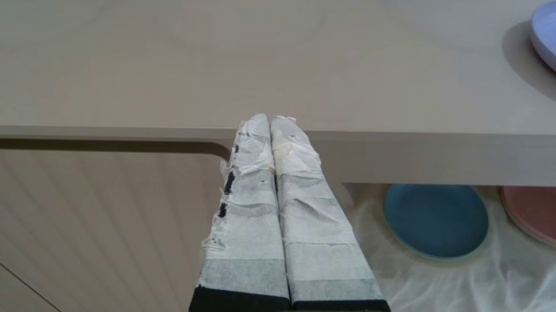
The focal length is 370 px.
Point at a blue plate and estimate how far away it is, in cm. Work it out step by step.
Location: (435, 213)
Edges: (387, 221), (488, 223)
Span in the image = √((488 − 387)² + (223 − 221)²) = 101 px
Real span ≈ 18.1 cm
Distance from the camera = focal length × real span / span in the image = 370 × 18.1 / 101 = 66.3 cm
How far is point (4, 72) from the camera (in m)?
0.398
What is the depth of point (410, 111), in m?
0.350
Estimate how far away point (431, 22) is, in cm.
44.7
